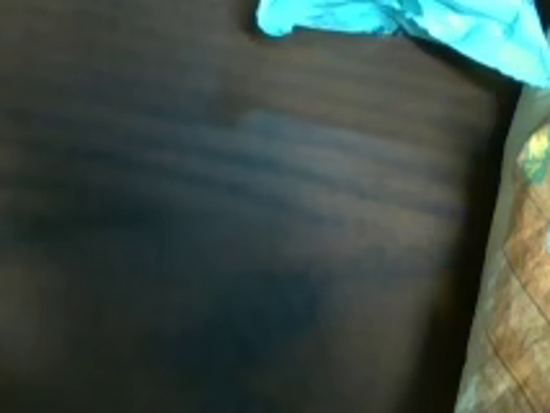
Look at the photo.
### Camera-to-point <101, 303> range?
Approximately 19.1 cm

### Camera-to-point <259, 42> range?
Approximately 22.4 cm

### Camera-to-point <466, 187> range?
Approximately 22.7 cm

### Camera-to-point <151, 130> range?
Approximately 20.8 cm

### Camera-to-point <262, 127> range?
Approximately 21.6 cm

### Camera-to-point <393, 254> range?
Approximately 21.5 cm

